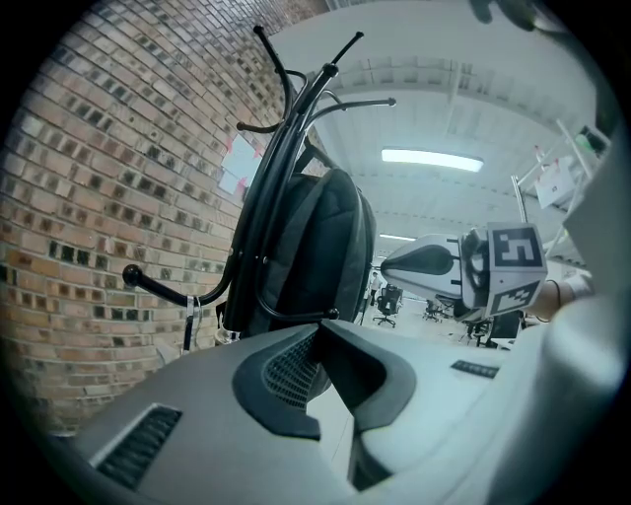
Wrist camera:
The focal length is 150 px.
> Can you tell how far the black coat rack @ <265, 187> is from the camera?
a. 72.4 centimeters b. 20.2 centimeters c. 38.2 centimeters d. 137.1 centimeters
b.
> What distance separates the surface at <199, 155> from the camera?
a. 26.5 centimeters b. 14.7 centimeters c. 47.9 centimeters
c.
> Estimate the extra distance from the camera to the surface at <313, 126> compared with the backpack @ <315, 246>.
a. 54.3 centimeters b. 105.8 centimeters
b.
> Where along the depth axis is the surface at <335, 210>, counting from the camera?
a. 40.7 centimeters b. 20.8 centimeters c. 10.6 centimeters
b.
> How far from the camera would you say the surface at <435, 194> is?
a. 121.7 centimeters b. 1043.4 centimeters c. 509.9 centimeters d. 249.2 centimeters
d.
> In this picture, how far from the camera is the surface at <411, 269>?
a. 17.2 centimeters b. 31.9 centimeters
a.
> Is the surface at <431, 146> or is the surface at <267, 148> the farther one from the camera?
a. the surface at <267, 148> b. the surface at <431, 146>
b.
